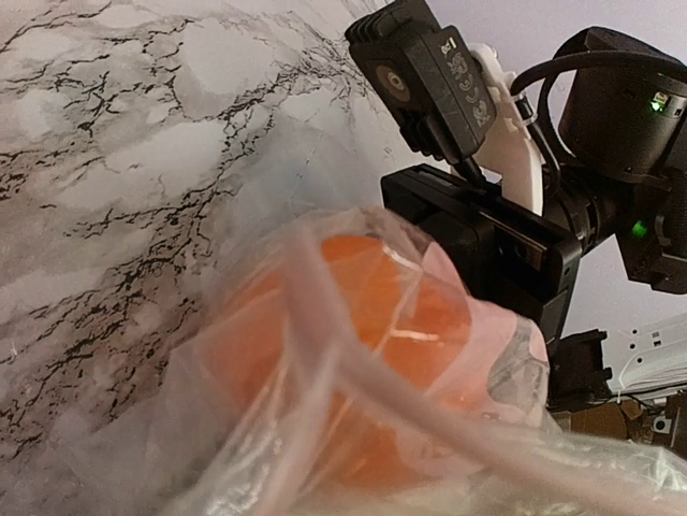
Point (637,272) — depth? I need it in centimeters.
~16.3 centimeters
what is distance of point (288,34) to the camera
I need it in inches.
~7.4 inches
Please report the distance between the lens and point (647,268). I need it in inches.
~6.1 inches
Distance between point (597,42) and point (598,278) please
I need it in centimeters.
~54.4 centimeters
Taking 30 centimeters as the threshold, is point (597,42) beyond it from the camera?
no
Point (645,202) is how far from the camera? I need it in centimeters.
~15.2 centimeters
